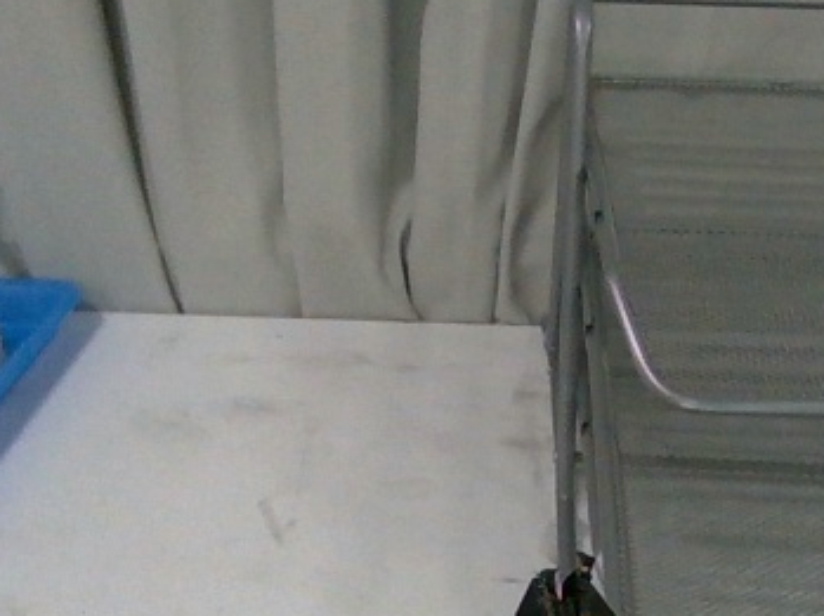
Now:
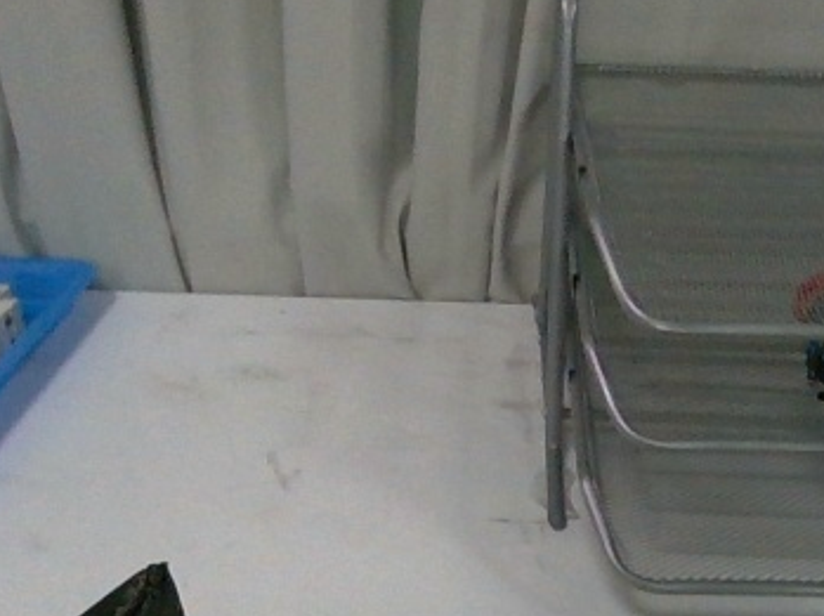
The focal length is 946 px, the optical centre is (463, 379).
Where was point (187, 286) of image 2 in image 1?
[178, 307]
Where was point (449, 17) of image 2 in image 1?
[453, 29]
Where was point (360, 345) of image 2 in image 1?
[359, 374]
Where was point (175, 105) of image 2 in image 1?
[161, 121]
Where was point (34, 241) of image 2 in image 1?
[15, 261]
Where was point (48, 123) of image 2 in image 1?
[27, 141]
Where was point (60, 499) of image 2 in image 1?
[39, 556]
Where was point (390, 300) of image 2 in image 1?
[392, 322]
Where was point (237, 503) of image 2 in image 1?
[227, 560]
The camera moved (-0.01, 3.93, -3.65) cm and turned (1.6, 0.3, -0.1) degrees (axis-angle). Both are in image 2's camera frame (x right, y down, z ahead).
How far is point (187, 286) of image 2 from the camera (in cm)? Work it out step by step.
In image 1: (178, 307)
Lens distortion: small
Without the rotation = (178, 307) rotated by (-1.6, -0.3, 0.1) degrees = (173, 333)
Parallax in y = 333 - 286 = 47 px
Pixels from centre = 333 - 379 = -46 px
Depth = (focal length * move down - pixels from centre * move ahead) / parallax = (946 * 3.93 - (-46) * (-3.65)) / 47 = (3717.78 - 167.9) / 47 = 3549.88 / 47 = 75.5 cm
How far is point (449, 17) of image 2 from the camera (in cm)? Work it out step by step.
In image 1: (453, 29)
Lens distortion: small
Without the rotation = (453, 29) rotated by (-1.6, -0.3, 0.1) degrees = (449, 59)
Parallax in y = 59 - 17 = 42 px
Pixels from centre = 59 - 379 = -320 px
Depth = (focal length * move down - pixels from centre * move ahead) / parallax = (946 * 3.93 - (-320) * (-3.65)) / 42 = (3717.78 - 1168) / 42 = 2549.78 / 42 = 60.7 cm
